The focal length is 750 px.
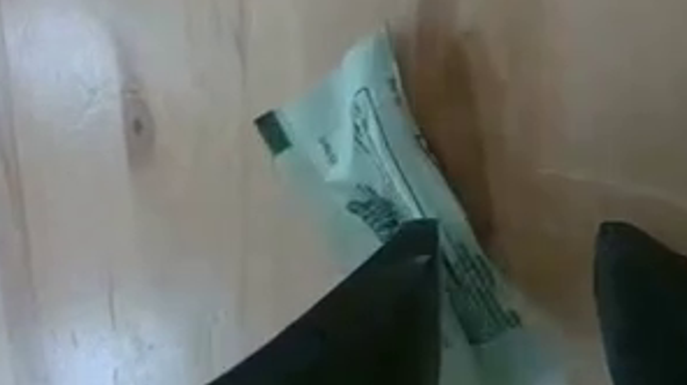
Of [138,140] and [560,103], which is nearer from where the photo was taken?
[560,103]

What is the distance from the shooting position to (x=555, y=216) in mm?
109

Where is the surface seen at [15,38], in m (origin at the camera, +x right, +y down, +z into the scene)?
(-0.067, -0.032, 0.164)

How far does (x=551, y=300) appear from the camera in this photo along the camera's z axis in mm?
112

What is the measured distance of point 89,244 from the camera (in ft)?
0.539

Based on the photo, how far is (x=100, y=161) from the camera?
15.7cm

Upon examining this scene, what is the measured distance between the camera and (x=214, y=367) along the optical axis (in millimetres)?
152

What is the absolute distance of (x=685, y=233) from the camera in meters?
0.099

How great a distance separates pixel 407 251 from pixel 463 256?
0.023m

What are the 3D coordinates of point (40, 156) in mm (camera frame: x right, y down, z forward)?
(-62, -8, 167)

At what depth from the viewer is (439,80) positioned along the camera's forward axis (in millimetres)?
114

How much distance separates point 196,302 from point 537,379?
2.68 inches

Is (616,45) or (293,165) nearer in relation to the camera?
(616,45)

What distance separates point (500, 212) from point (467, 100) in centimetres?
1.8

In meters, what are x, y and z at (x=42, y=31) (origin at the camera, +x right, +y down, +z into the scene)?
(-0.060, -0.033, 0.159)

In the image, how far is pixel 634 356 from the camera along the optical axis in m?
0.088

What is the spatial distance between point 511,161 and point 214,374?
0.076m

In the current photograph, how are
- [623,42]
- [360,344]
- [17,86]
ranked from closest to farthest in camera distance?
[360,344] → [623,42] → [17,86]

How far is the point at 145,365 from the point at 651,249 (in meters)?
0.109

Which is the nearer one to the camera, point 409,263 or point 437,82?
point 409,263

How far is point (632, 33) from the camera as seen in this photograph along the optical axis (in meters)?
0.097

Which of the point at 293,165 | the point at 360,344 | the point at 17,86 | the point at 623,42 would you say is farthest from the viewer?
the point at 17,86
